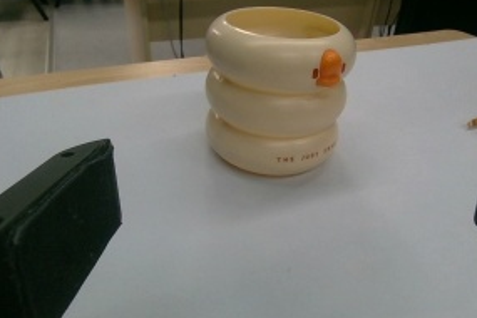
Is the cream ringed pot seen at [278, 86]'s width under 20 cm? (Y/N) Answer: Y
